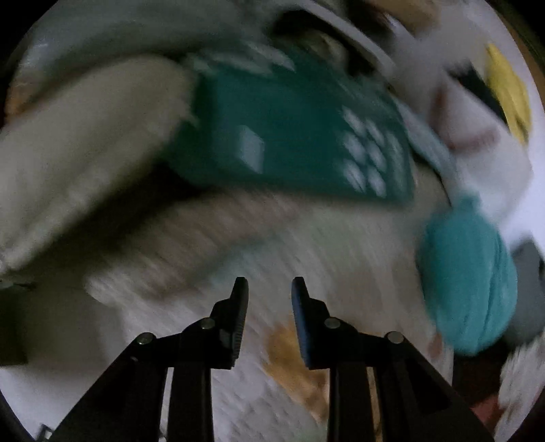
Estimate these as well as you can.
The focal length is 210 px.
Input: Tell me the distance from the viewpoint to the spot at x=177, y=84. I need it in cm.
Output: 14.2 cm.
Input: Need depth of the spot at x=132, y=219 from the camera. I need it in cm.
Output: 15.8 cm.
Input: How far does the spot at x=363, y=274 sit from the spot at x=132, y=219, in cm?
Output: 29.0 cm.
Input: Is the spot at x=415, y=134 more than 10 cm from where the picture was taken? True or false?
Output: True.
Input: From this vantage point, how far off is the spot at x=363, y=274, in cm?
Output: 27.4 cm.
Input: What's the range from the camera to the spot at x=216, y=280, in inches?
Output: 7.6 in.
